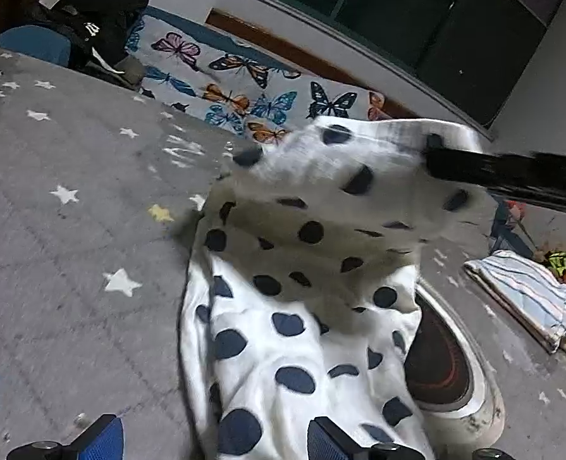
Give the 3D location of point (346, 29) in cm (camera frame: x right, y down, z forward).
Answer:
(42.9, -127.2, 278.5)

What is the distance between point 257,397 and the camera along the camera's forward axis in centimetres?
20.6

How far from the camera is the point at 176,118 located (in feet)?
2.035

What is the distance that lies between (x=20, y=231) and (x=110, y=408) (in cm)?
13.9

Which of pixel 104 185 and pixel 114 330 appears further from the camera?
pixel 104 185

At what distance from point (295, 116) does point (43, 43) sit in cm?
110.0

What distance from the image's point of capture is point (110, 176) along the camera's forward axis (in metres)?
0.384

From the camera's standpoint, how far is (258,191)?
0.323 meters

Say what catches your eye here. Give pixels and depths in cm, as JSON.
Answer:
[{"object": "spotted garment", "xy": [295, 335], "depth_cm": 27.5}, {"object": "round heater", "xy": [456, 373], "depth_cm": 40.9}]

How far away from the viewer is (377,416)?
255 millimetres

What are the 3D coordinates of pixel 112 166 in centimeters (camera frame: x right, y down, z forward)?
(-14.9, -6.0, 40.0)

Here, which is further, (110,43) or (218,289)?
(110,43)

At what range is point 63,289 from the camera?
240 mm

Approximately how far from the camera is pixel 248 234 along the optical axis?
1.164 feet

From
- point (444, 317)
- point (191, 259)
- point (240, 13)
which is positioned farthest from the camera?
point (240, 13)

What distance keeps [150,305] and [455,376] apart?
287 mm

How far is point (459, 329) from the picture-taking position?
0.502 metres

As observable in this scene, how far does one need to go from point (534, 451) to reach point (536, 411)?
8.7cm
